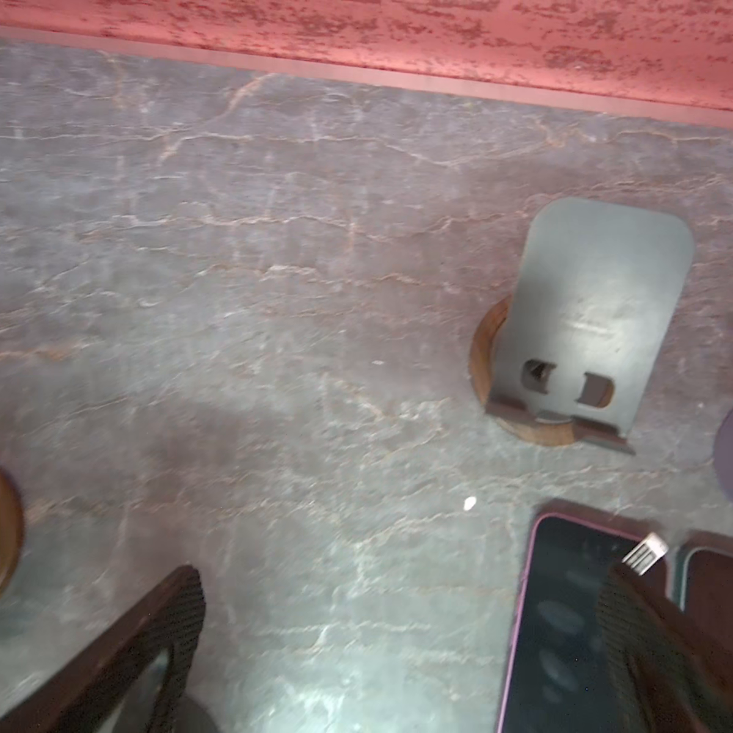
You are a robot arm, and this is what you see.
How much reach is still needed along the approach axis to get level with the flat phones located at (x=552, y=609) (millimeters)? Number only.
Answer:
75
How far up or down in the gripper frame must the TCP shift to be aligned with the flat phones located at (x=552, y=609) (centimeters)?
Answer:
down: 12.1
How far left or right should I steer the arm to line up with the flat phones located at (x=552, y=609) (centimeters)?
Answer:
right: 8.5
